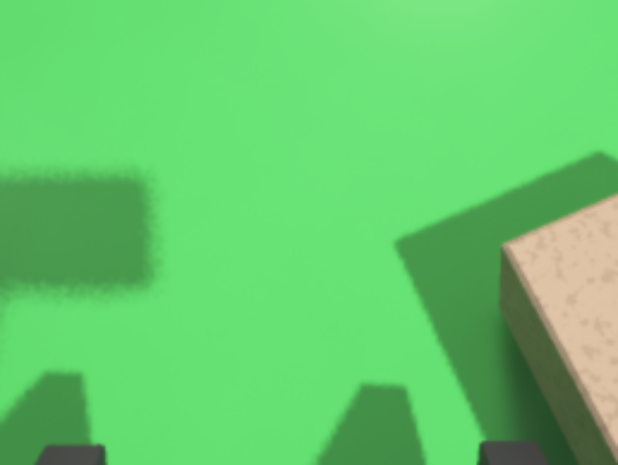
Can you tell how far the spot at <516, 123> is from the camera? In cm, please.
15.6 centimetres

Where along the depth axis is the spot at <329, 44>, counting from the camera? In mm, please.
173 millimetres

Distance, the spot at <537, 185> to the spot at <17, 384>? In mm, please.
113 millimetres

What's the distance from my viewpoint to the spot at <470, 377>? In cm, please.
14.0 centimetres

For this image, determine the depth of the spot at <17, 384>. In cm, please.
15.9 centimetres

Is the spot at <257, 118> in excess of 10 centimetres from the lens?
yes

